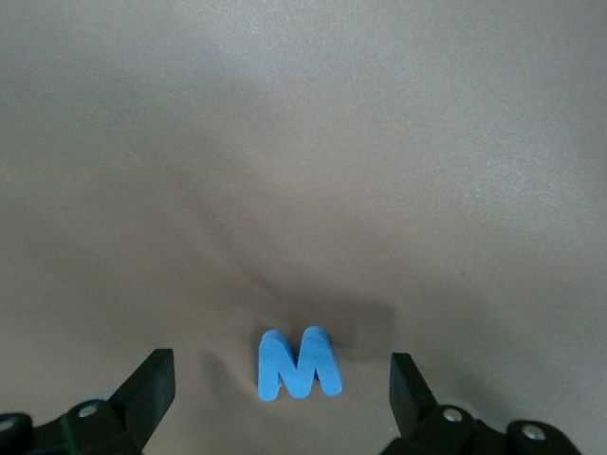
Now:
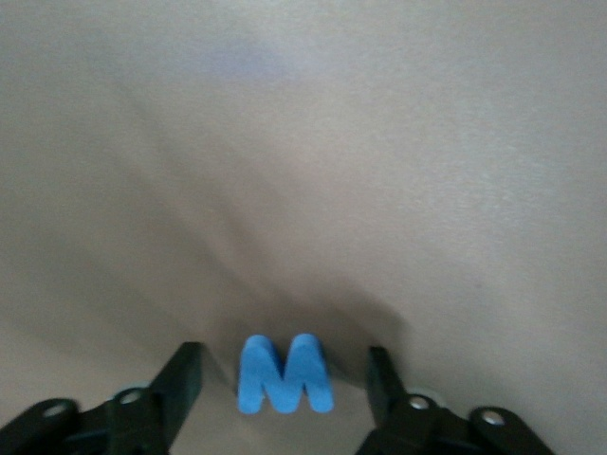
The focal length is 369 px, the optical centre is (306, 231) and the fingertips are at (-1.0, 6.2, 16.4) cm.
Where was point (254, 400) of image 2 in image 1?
[272, 388]
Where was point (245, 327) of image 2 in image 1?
[260, 321]
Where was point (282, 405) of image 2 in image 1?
[297, 391]
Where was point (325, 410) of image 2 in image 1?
[335, 394]
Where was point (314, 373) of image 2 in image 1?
[323, 361]
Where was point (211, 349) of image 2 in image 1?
[232, 344]
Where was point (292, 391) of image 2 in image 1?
[305, 378]
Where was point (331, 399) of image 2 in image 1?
[340, 383]
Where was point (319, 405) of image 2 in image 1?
[329, 389]
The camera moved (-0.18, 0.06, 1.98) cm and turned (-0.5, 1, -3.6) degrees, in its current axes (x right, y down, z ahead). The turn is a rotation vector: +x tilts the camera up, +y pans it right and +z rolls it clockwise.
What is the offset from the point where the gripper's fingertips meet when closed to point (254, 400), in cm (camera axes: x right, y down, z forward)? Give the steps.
In image 1: (272, 388)
Lens distortion: small
Corrected for the turn = (272, 388) rotated by (0.5, -1, 3.6) degrees = (256, 382)
Disparity in y = 382 - 400 = -18 px
Pixels from centre = 382 - 231 = 151 px
Depth = (focal length * move down - pixels from centre * move ahead) / disparity = (369 * 0.06 - 151 * 1.98) / (-18) = (22.14 - 298.98) / (-18) = -276.84 / (-18) = 15.4 cm
Right of the camera = (x - centre x) * depth / focal length = (254 - 306) * 15.4 / 369 = -2.2 cm
Down from the camera = (y - centre y) * depth / focal length = (400 - 231) * 15.4 / 369 = 7.1 cm
Offset = (right, down, depth) - fingertips = (-2.2, 7.1, 15.4) - (-1.0, 6.2, 16.4) = (-1.2, 0.9, -1.0) cm
Between the fingers? yes
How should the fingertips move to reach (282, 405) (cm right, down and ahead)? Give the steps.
In image 1: (297, 391)
Lens distortion: small
Corrected for the turn = (297, 391) rotated by (0.5, -1, 3.6) degrees = (281, 386)
Disparity in y = 386 - 405 = -19 px
Pixels from centre = 386 - 231 = 155 px
Depth = (focal length * move down - pixels from centre * move ahead) / disparity = (369 * 0.06 - 155 * 1.98) / (-19) = (22.14 - 306.9) / (-19) = -284.76 / (-19) = 15.0 cm
Right of the camera = (x - centre x) * depth / focal length = (282 - 306) * 15.0 / 369 = -1.0 cm
Down from the camera = (y - centre y) * depth / focal length = (405 - 231) * 15.0 / 369 = 7.1 cm
Offset = (right, down, depth) - fingertips = (-1.0, 7.1, 15.0) - (-1.0, 6.2, 16.4) = (0.0, 0.9, -1.4) cm
Between the fingers? yes
